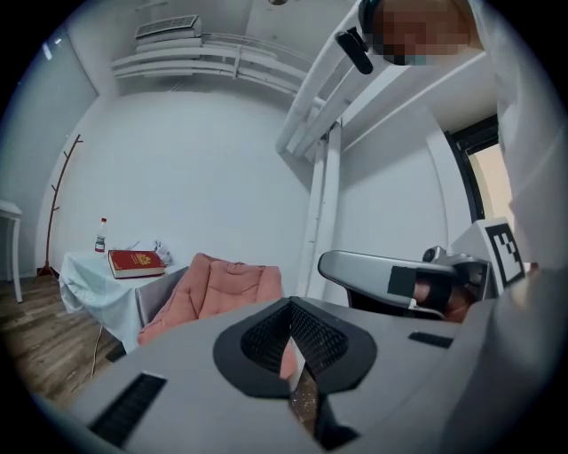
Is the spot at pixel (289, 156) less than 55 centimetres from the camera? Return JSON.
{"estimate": false}
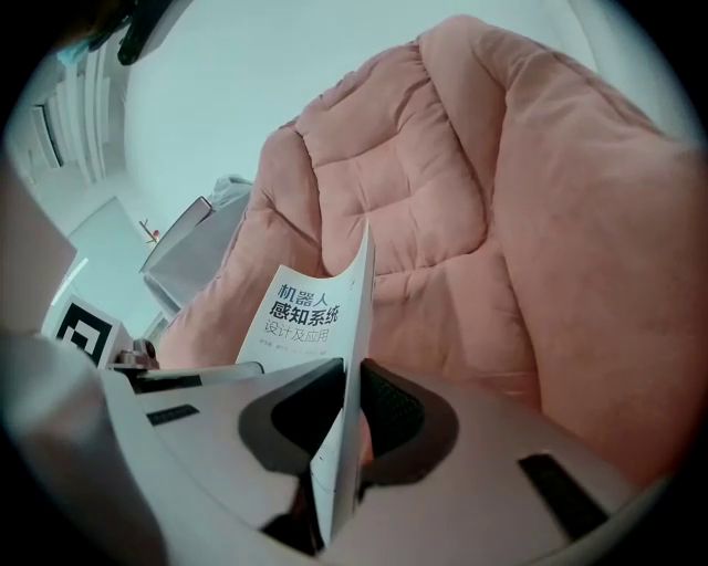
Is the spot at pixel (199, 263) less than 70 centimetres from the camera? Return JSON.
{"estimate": true}
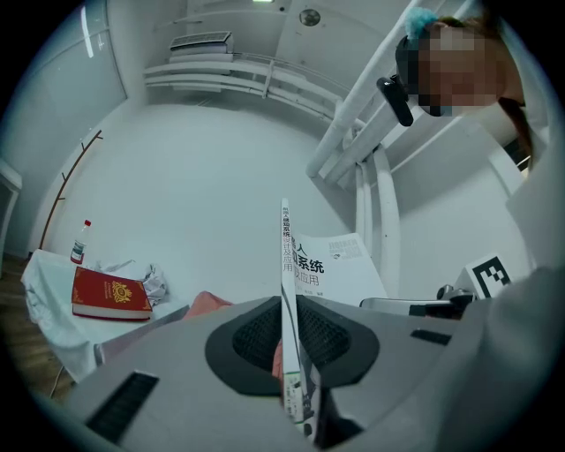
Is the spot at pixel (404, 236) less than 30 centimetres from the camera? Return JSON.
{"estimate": false}
